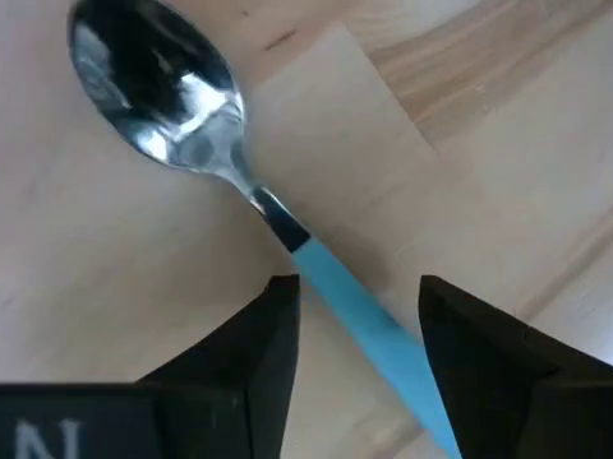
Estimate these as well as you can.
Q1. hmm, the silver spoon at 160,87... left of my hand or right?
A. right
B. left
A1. B

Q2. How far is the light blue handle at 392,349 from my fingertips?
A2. 1.7 centimeters.

